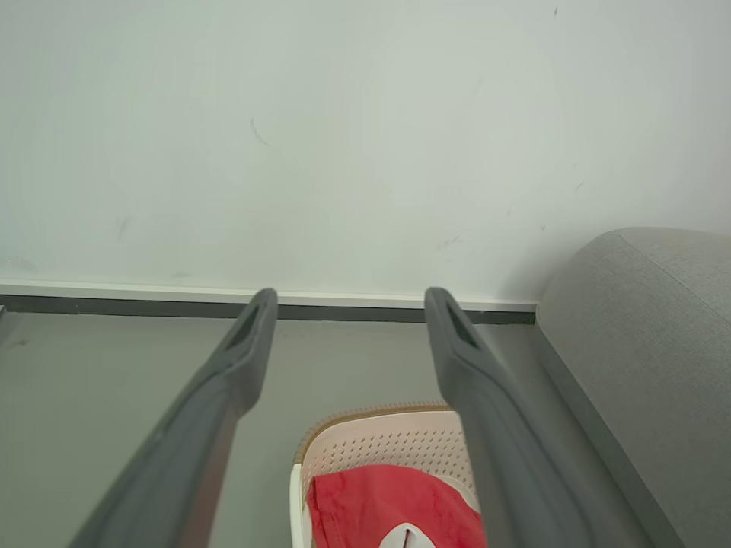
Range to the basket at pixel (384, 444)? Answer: 19.9 in from the camera.
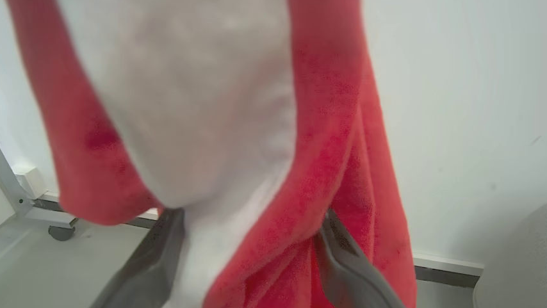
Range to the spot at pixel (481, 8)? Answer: 18.6 in from the camera.
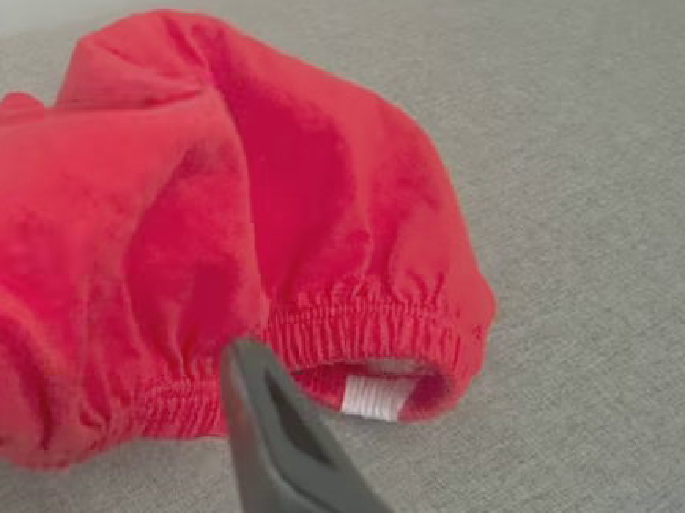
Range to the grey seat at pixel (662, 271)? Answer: 13.0 in from the camera.
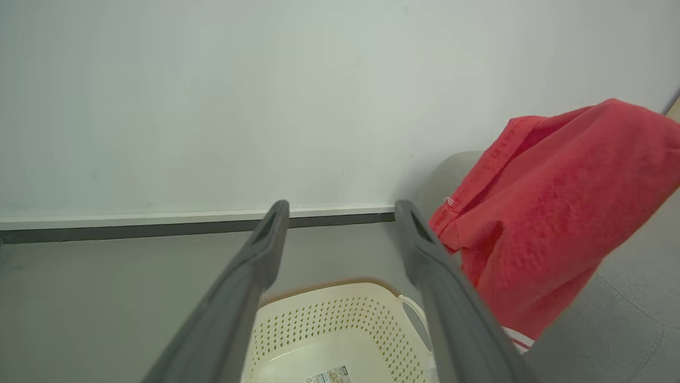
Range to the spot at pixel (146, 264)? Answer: 23.8 in from the camera.
